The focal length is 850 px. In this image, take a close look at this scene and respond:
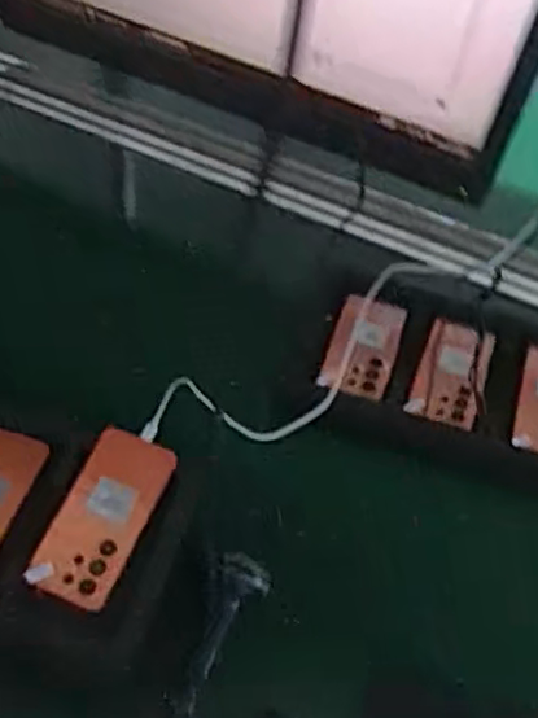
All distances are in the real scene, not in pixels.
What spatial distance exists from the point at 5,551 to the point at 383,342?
1.685 feet

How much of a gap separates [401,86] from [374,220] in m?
0.656

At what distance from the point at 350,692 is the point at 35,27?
603 mm

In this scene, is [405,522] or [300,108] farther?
[405,522]

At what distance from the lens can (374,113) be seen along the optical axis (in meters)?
0.566

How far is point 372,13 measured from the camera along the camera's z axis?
20.76 inches

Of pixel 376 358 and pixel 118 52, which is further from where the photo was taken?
pixel 376 358

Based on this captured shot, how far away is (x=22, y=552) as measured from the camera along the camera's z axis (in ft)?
2.417

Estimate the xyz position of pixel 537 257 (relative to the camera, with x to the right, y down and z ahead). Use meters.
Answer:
(0.343, -0.125, 1.165)

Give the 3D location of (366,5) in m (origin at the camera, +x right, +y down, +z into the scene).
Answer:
(0.053, -0.198, 0.527)

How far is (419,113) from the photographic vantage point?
1.800ft

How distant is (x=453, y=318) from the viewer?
1.089m

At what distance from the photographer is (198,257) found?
1.217 meters

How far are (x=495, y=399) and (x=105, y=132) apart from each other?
680 mm

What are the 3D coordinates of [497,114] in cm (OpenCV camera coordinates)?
(13.1, -13.8, 53.4)

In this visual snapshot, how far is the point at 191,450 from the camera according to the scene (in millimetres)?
796

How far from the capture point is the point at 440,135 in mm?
555

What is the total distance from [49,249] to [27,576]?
0.573 m

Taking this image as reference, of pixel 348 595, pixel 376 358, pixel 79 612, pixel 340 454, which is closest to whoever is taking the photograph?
pixel 79 612

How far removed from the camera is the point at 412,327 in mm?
1069

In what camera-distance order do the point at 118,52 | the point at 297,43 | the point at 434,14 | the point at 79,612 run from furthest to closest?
the point at 79,612 > the point at 118,52 > the point at 297,43 > the point at 434,14

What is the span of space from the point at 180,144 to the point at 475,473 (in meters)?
0.640

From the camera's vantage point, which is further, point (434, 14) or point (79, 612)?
point (79, 612)
